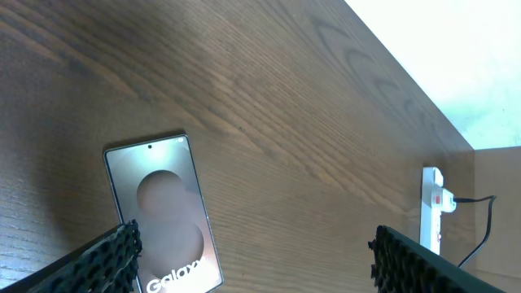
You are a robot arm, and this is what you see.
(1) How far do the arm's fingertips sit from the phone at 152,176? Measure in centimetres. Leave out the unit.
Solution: 18.1
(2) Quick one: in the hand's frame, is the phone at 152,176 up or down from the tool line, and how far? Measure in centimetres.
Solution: down 6.0
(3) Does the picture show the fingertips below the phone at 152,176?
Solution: yes
